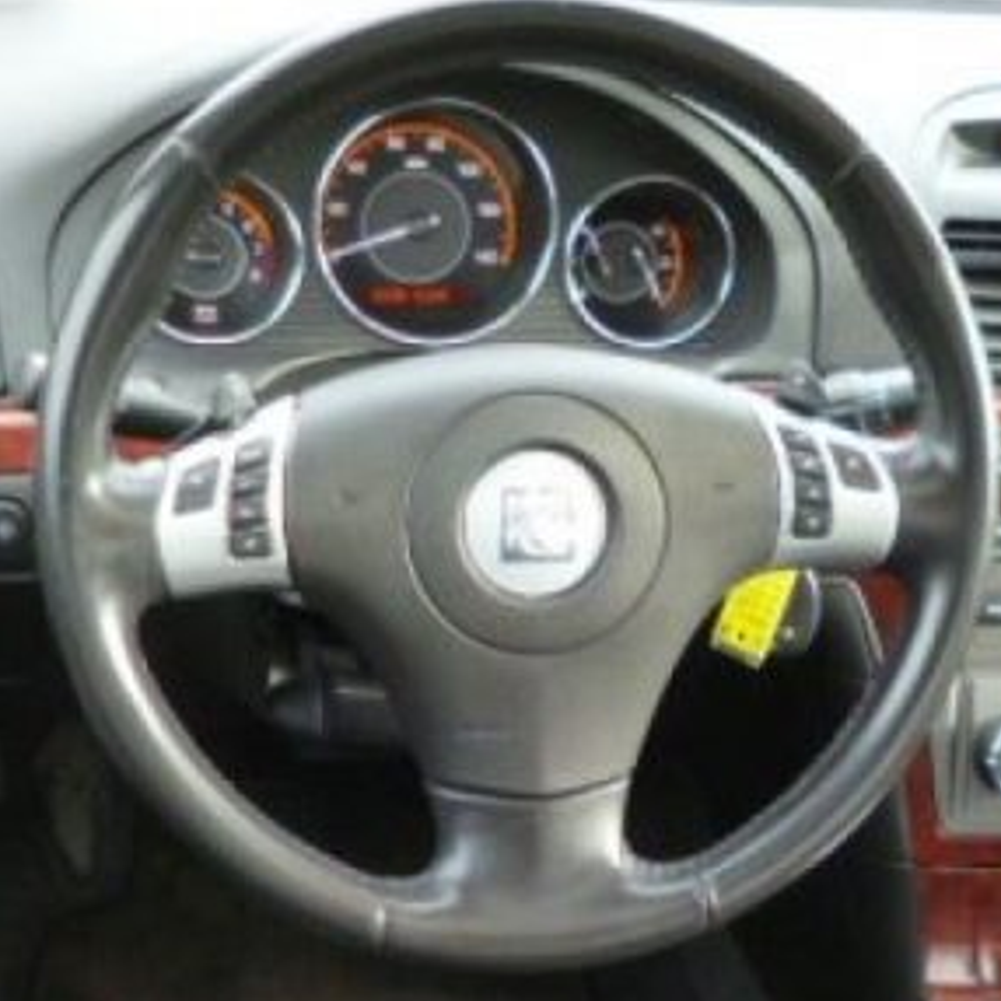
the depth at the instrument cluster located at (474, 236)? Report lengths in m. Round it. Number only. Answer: 1.62
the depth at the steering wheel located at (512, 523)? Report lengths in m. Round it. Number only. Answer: 1.34
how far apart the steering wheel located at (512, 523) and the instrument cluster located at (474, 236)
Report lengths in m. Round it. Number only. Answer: 0.32
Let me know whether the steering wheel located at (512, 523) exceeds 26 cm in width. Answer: Yes
